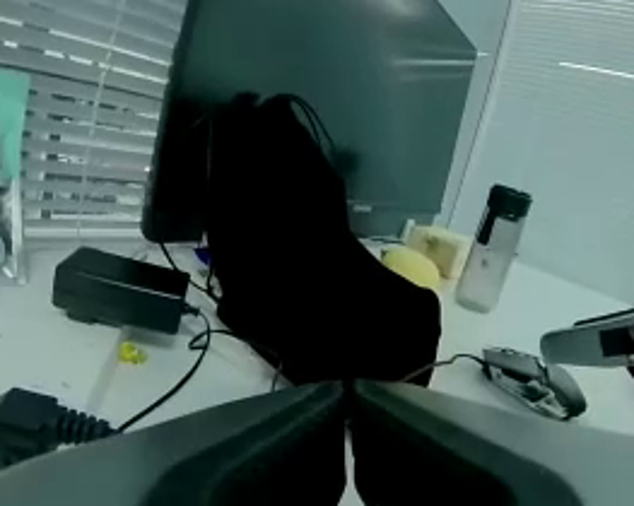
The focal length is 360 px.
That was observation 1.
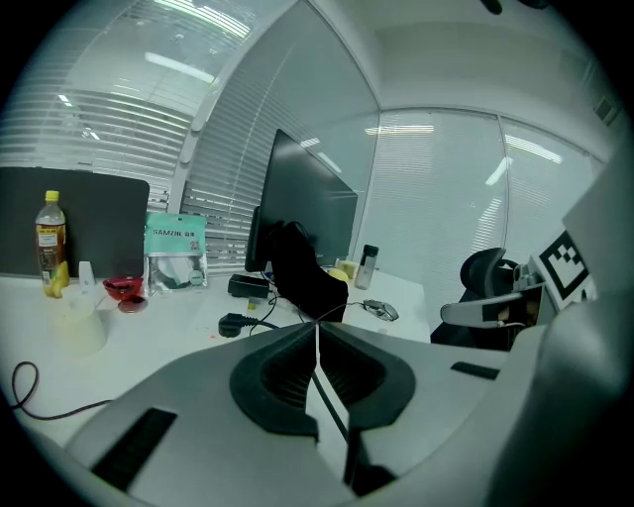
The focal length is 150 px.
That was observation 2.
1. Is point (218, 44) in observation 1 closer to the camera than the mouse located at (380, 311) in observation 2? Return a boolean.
True
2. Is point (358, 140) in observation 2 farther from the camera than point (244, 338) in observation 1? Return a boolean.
True
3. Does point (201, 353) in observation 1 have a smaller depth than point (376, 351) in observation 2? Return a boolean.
False
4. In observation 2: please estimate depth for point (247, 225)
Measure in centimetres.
51.0
